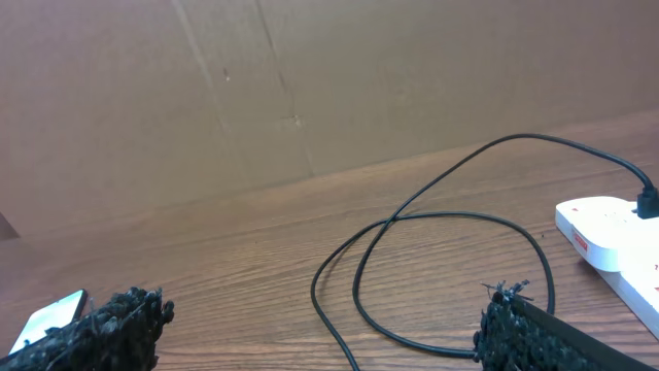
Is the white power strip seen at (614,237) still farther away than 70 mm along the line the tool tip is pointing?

Yes

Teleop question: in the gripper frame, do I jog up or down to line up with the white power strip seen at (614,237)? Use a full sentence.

In the gripper's own frame, pointing straight at the white power strip seen at (614,237) requires the gripper to move down.

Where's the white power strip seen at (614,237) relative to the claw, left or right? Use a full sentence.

To center on the white power strip seen at (614,237), the arm must translate right.

